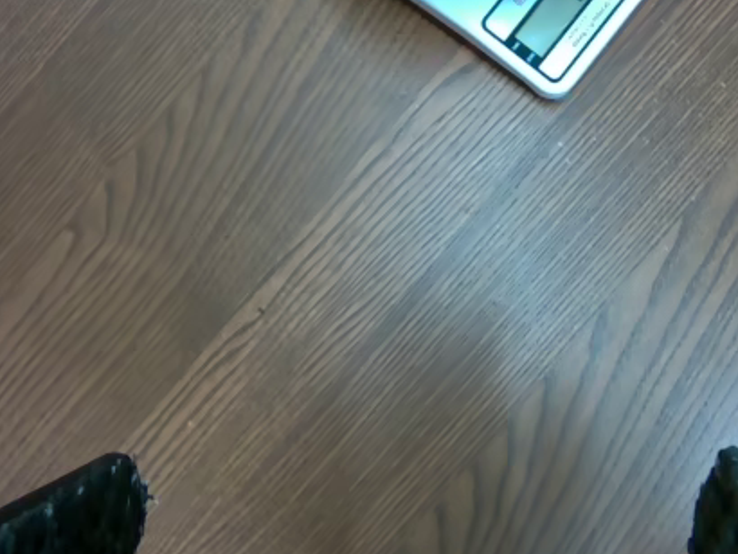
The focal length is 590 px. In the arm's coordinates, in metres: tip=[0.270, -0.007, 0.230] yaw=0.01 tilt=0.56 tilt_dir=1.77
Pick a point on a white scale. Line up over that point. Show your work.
White scale: at (539, 2)
Where the gripper would land: (467, 369)
Offset right in the picture ≈ 0.040 m
Offset up in the picture ≈ 0.207 m
Picture right, in the arm's axes = (cos(yaw), sin(yaw)) = (cos(0.01), sin(0.01)) = (1.000, 0.010)
Picture up, in the arm's axes = (-sin(yaw), cos(yaw)) = (-0.010, 1.000)
Move = offset right × picture right + offset up × picture up = 0.040 × (1.000, 0.010) + 0.207 × (-0.010, 1.000) = (0.038, 0.207) m
Target = tip + move = (0.270, -0.007) + (0.038, 0.207) = (0.308, 0.200) m
Distance to move = √(0.038² + 0.207²) = 0.210 m
Lined up already (within 0.02 m)? 0.210 ≥ 0.02, so no
